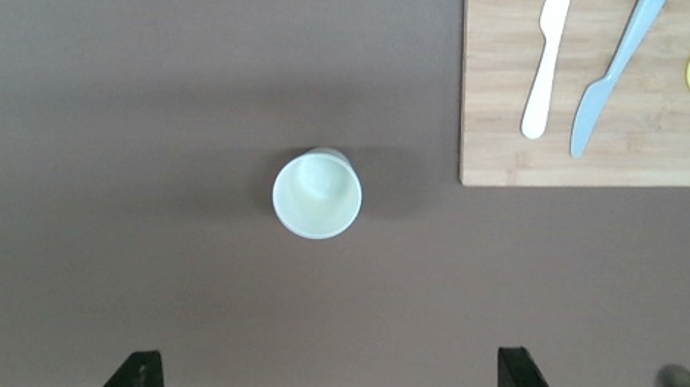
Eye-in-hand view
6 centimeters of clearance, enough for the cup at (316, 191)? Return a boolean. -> False
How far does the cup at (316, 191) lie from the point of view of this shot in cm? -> Roughly 56.2 centimeters.
